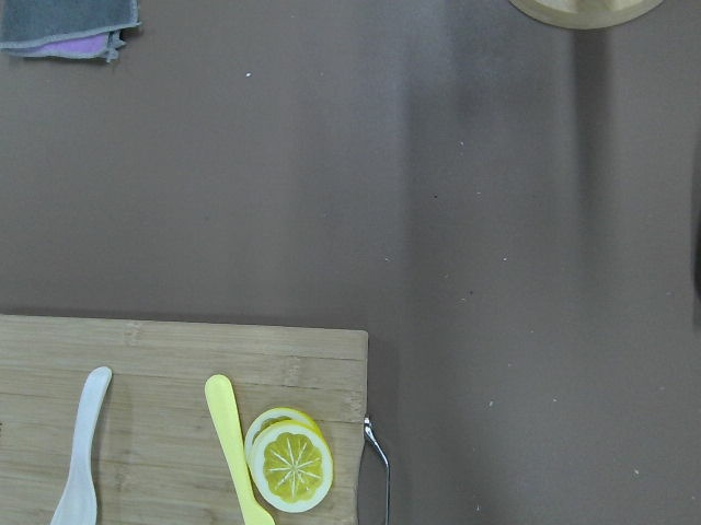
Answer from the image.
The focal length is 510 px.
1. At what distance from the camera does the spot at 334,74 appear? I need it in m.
0.401m
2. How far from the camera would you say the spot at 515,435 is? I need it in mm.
355mm
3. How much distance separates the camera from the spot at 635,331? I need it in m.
0.346m
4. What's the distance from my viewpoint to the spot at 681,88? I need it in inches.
13.9in
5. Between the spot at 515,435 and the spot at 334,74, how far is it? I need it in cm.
30.3cm
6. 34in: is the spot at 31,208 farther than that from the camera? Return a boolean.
false
